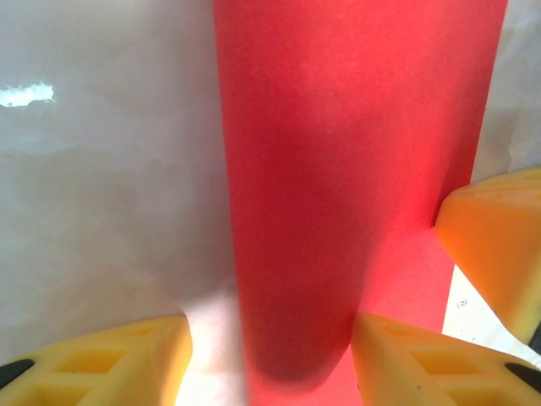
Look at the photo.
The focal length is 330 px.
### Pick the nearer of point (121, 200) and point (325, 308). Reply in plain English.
Closer: point (121, 200)

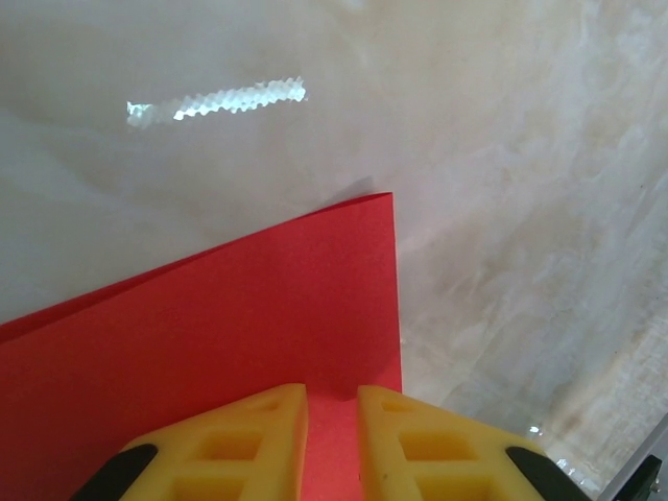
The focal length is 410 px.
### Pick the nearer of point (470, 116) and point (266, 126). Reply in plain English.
Closer: point (266, 126)

